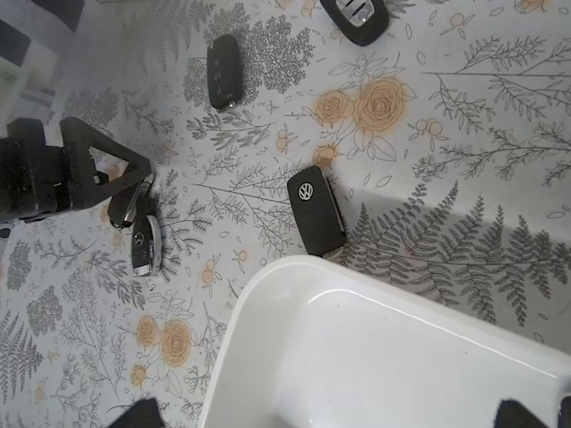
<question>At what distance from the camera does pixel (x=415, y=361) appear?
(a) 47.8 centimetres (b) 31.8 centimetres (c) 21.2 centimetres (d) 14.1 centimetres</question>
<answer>(c)</answer>
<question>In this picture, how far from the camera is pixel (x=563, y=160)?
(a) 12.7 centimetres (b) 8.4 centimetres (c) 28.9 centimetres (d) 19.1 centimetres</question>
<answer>(d)</answer>
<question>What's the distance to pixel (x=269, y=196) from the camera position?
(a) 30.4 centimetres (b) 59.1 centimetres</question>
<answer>(a)</answer>
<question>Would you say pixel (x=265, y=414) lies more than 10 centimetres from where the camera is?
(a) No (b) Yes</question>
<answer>(b)</answer>
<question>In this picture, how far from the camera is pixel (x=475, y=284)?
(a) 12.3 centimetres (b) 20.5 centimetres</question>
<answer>(b)</answer>
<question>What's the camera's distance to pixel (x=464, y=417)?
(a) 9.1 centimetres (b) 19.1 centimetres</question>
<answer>(b)</answer>
